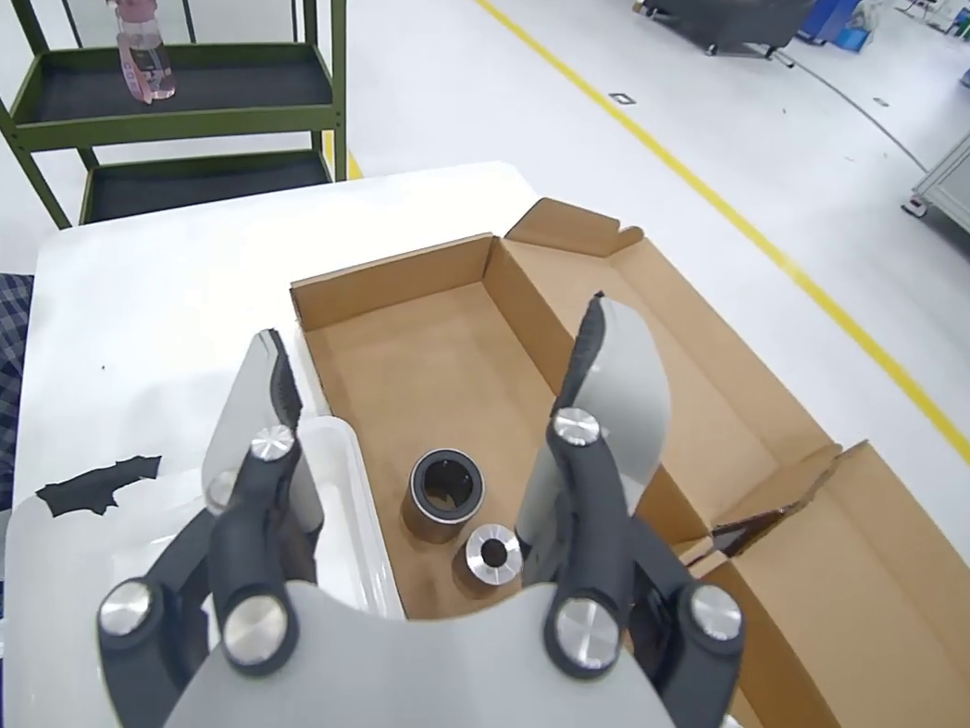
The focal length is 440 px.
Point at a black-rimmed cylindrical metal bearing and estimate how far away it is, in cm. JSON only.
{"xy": [445, 488], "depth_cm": 32.4}
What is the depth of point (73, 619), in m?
0.275
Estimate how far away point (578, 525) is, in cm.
7.1
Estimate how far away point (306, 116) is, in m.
0.938
